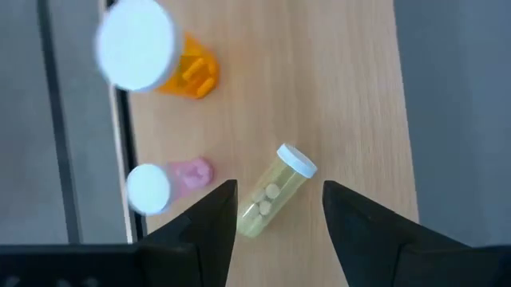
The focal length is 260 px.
(1) To place a cup beside the pink bottle at (167,182) on the side away from the toppled yellow-green bottle at (274,190), should it go left or right of the pink bottle at (167,182) in the image?
(1) left
(2) right
Solution: 1
(2) If the toppled yellow-green bottle at (274,190) is pushed straight away from the pink bottle at (167,182), which way does the toppled yellow-green bottle at (274,190) slide in the image, left or right?
(1) left
(2) right
Solution: 2
